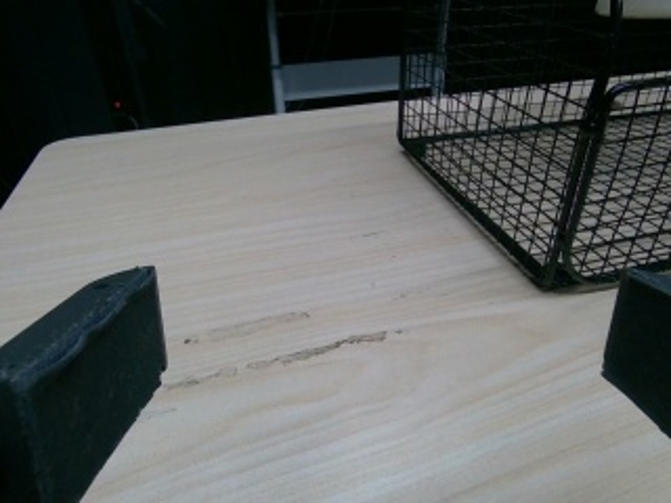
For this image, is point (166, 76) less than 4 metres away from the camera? Yes
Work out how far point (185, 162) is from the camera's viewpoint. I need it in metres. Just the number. 0.399
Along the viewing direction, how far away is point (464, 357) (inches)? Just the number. 7.7
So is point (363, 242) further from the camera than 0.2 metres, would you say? Yes
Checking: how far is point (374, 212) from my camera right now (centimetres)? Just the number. 30.7
